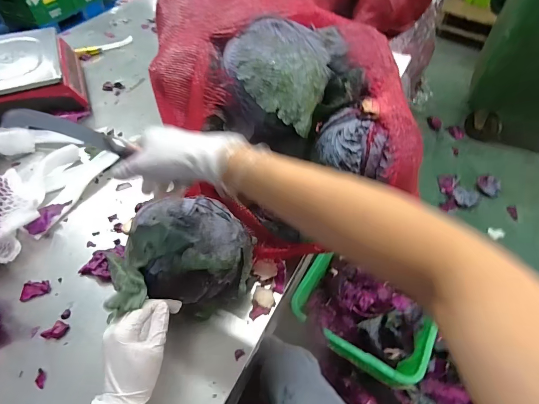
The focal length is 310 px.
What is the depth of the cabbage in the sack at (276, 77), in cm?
48.9
